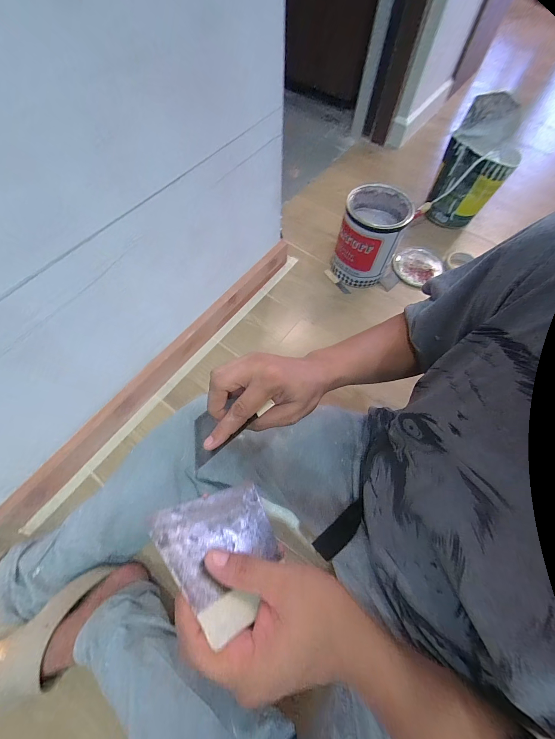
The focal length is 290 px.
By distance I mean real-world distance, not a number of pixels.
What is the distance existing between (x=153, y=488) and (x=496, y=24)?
2.215 m

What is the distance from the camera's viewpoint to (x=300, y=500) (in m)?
0.420

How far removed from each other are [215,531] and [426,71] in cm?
154.8

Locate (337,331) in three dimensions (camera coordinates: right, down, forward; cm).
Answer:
(16.5, -10.6, 79.6)

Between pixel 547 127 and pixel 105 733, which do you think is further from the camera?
pixel 547 127

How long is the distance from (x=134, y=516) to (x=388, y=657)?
42.0 cm

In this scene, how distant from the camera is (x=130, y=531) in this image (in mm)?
499

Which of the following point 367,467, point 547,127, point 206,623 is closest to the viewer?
point 206,623

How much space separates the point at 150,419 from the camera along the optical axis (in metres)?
0.672

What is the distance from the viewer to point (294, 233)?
3.046 ft

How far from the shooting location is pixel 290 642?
0.188m

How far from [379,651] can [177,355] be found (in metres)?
0.624

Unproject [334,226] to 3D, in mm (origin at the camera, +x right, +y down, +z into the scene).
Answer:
(186, -467, 935)

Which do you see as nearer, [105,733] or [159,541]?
[159,541]

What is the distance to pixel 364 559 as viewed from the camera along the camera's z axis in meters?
0.382

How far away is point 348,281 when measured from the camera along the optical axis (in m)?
0.836

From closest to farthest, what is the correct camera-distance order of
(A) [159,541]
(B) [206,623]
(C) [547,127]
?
1. (B) [206,623]
2. (A) [159,541]
3. (C) [547,127]

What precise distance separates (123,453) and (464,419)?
65.3 centimetres

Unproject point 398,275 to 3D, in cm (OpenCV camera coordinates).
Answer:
(36.7, -28.5, 86.8)

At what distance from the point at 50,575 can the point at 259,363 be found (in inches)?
21.12

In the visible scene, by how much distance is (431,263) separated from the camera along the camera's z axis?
2.904 feet

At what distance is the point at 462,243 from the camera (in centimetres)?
96.4
